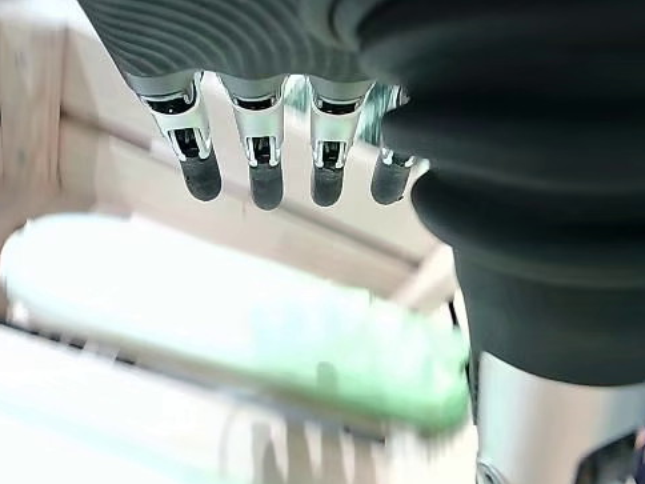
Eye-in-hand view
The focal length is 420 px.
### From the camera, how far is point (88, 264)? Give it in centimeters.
26.1 cm.

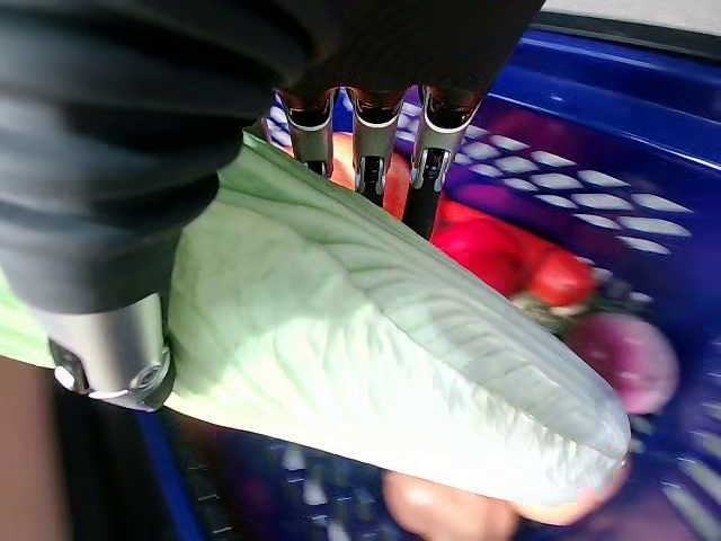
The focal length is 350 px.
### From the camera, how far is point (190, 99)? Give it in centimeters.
5.0 cm.

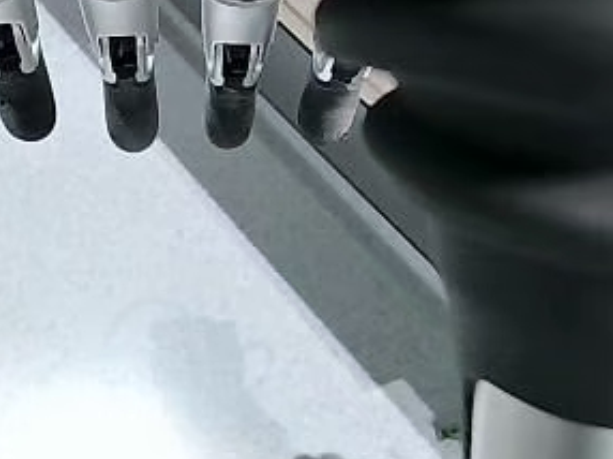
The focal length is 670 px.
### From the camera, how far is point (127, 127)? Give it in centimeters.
18.2 cm.

